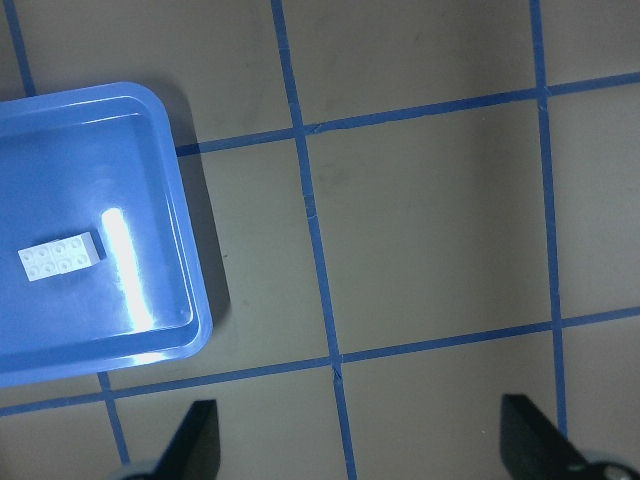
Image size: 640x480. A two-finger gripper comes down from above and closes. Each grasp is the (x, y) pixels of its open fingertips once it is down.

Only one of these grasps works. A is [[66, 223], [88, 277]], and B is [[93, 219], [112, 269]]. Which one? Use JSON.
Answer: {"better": "A", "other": "slips"}

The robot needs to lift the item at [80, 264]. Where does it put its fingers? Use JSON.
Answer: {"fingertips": [[53, 229], [72, 279]]}

